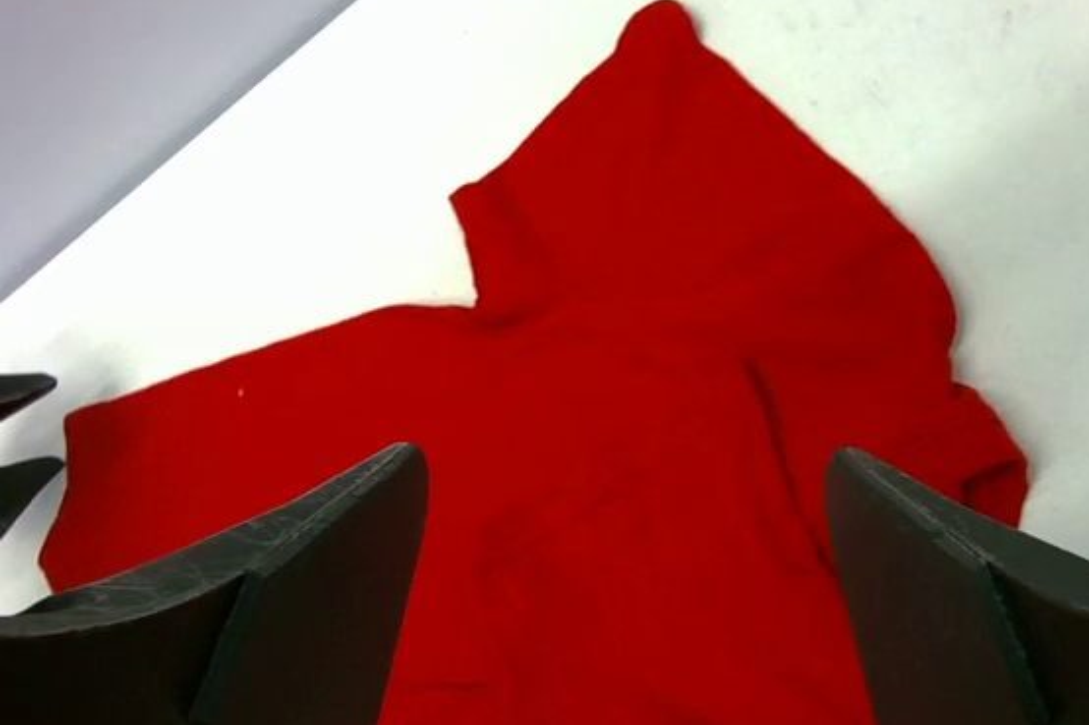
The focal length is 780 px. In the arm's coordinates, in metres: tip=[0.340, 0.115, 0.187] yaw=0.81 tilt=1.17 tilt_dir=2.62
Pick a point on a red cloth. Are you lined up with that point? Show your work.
Red cloth: at (704, 313)
Spot straight below the gripper: (841, 499)
Error right in the picture ~ -0.055 m
Error up in the picture ~ 0.084 m
Picture right, in the arm's axes = (cos(yaw), sin(yaw)) = (cos(0.81), sin(0.81)) = (0.689, 0.724)
Picture up, in the arm's axes = (-sin(yaw), cos(yaw)) = (-0.724, 0.689)
Move = error right * picture right + error up * picture up = -0.055 * (0.689, 0.724) + 0.084 * (-0.724, 0.689) = (-0.099, 0.018) m
Target = tip + move = (0.340, 0.115) + (-0.099, 0.018) = (0.241, 0.133) m
Distance to move = sqrt((-0.099)**2 + 0.018**2) = 0.101 m
Lined up (within 0.02 m)? 0.101 >= 0.02, so no
